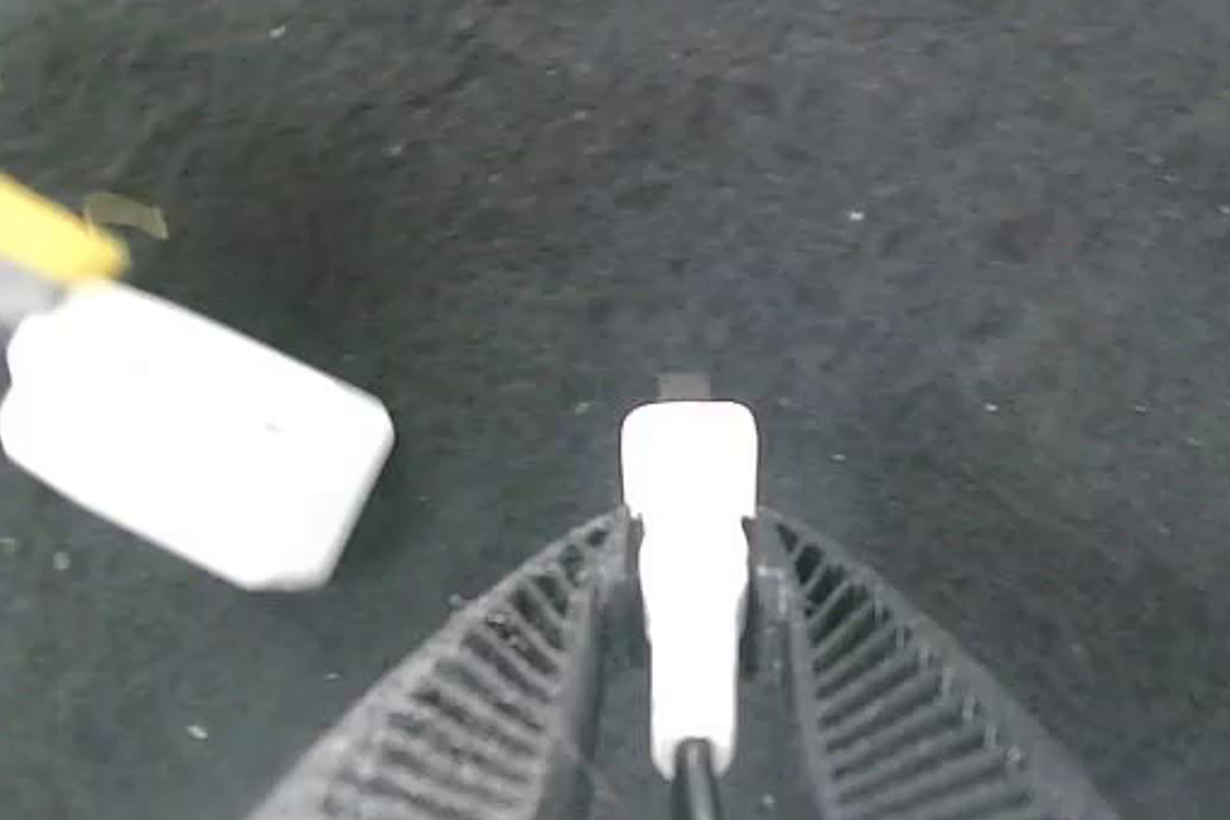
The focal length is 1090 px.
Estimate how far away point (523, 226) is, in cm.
18.0
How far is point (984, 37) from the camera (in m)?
0.180
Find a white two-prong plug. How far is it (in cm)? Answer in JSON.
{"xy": [692, 564], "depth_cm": 12.0}
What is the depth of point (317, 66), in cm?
18.6
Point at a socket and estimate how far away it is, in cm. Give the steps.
Position in the image: (192, 465)
Edge pixels: (81, 504), (199, 316)
Apparent size = sqrt((199 - 81)^2 + (504 - 316)^2) = 222 px
Real size: about 3.2 cm
Distance = focal length * real size / apparent size = 1090 * 3.2 / 222 = 15.7 cm
